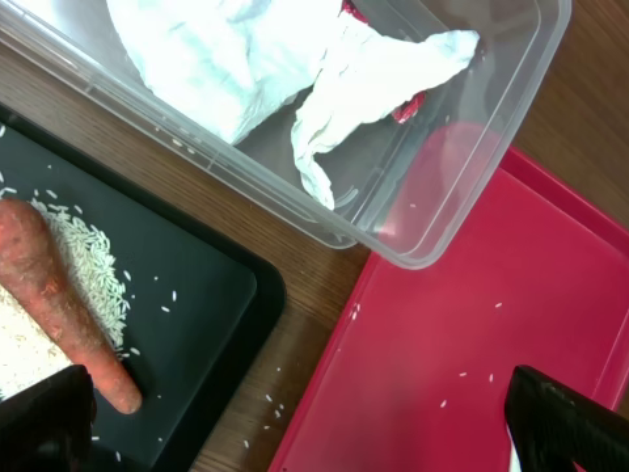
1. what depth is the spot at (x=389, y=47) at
11 inches
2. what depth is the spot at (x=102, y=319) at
10 inches
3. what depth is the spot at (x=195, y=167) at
11 inches
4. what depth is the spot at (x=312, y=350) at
12 inches
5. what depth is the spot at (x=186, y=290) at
11 inches
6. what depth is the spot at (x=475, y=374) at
14 inches
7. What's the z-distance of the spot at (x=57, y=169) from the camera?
10 inches
